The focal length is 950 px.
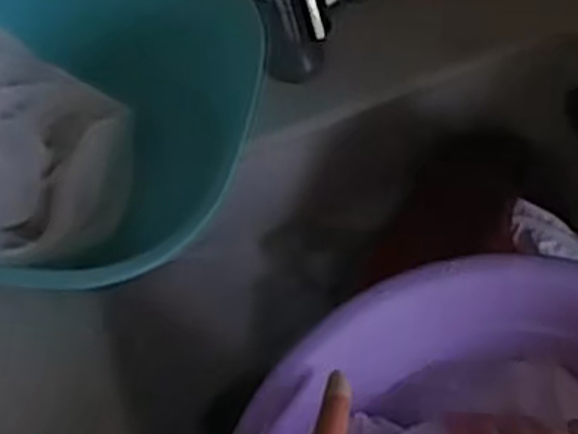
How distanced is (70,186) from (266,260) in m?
0.21

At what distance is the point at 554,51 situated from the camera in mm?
816

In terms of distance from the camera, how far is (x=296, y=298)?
0.84 m

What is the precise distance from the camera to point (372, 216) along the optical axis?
832 millimetres

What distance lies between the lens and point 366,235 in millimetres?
830

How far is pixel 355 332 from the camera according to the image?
55.7 centimetres

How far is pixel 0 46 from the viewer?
752 millimetres

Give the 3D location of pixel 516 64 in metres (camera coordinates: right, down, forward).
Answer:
(0.203, -0.136, 0.822)

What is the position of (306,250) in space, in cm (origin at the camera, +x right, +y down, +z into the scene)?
(1.9, 3.0, 85.1)

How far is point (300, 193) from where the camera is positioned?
864 millimetres

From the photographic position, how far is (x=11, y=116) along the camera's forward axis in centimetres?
75.5

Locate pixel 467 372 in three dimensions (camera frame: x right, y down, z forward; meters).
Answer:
(0.119, 0.103, 0.617)

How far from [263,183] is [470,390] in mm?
318

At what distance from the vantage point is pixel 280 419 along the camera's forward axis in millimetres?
548
